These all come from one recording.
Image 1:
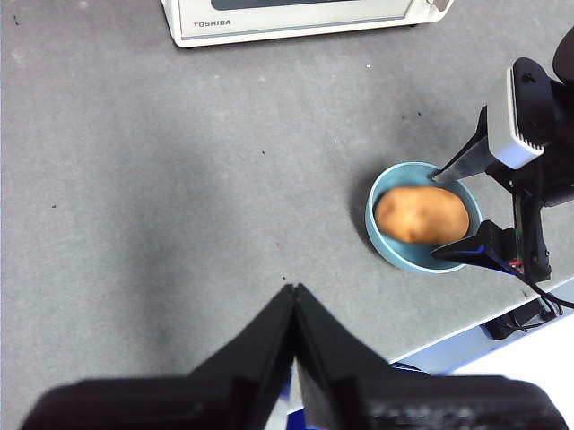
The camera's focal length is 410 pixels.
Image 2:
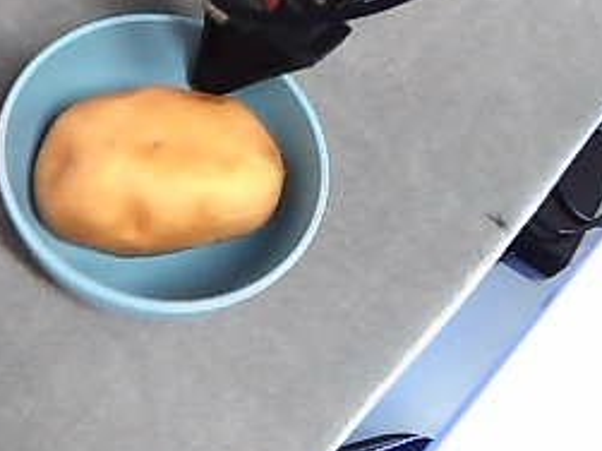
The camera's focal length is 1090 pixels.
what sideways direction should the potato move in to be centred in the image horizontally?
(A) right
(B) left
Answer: (A) right
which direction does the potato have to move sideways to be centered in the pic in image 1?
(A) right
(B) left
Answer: (B) left
